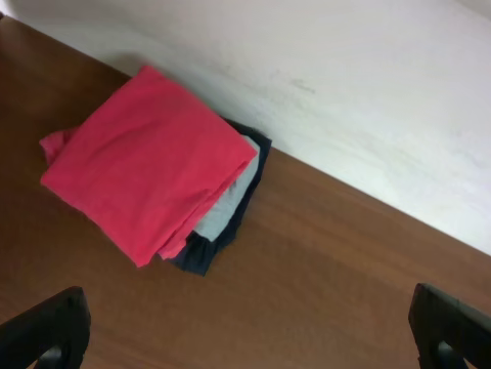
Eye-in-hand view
Ignore everything else; how wide is the red cloth near (145, 167)? A rough figure will do.
0.20 metres
What's the camera's distance to the dark blue garment near (193, 259)? A rough figure will do.
0.49 metres
i need the depth for the grey garment near (214, 221)
A rough figure will do.
0.47 metres
In this picture, how far from the camera is the red cloth near (145, 167)? A rough figure will do.
0.44 metres
